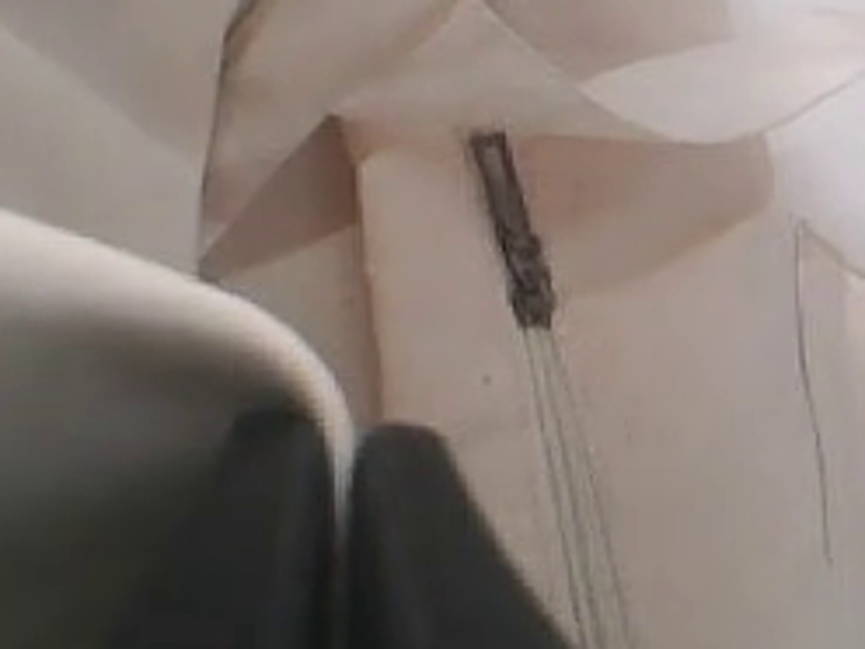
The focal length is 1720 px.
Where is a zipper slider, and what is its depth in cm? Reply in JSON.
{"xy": [490, 148], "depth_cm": 34.3}
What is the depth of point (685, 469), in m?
0.341
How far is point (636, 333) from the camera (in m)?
0.349
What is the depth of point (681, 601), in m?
0.326
